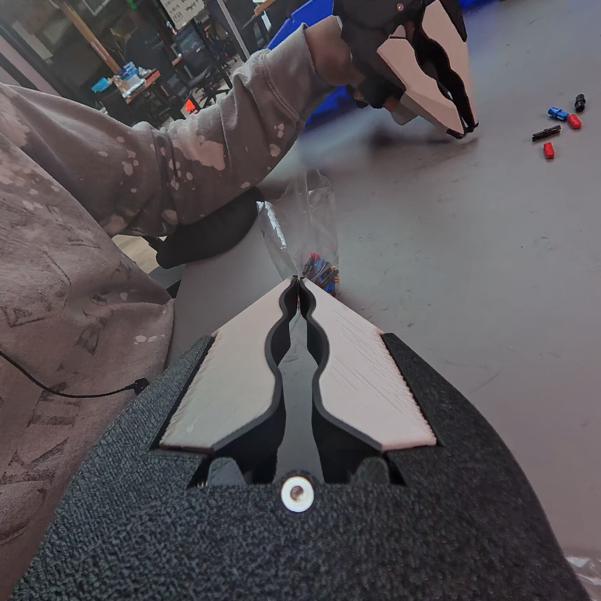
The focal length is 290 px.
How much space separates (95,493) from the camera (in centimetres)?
5.4

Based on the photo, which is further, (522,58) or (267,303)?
(522,58)

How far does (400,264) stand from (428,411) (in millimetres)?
163

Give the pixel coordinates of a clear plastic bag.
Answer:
(303, 222)

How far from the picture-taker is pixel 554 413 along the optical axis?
0.125 metres

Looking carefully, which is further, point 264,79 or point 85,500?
point 264,79

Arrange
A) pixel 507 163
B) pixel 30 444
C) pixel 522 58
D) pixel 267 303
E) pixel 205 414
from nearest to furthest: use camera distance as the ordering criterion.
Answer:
pixel 205 414, pixel 267 303, pixel 30 444, pixel 507 163, pixel 522 58

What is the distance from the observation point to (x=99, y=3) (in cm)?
447.4

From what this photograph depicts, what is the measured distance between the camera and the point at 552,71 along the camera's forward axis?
0.266 meters

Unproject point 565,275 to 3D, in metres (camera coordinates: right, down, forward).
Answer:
(0.144, -0.013, 0.157)

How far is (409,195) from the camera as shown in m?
0.260

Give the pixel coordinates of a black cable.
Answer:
(32, 378)

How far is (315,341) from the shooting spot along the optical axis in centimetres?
10.3

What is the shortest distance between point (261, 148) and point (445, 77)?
19.6 cm

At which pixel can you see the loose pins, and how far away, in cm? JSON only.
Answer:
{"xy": [557, 113], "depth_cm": 22.5}

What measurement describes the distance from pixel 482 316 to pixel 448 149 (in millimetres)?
185

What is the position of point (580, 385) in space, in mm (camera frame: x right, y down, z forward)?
(124, 38, 127)

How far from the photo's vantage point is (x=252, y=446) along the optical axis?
6.7 centimetres

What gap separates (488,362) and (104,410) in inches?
10.37

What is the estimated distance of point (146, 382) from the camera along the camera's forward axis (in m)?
0.239
